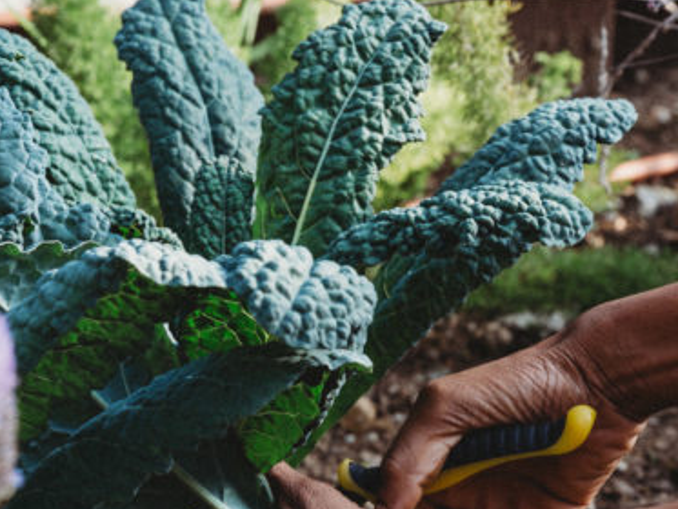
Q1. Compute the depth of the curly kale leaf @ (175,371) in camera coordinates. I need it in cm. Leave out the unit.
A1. 118.0

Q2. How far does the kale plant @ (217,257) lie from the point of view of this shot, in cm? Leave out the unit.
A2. 135.0

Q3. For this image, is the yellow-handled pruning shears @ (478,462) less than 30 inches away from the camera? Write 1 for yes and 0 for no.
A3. 0

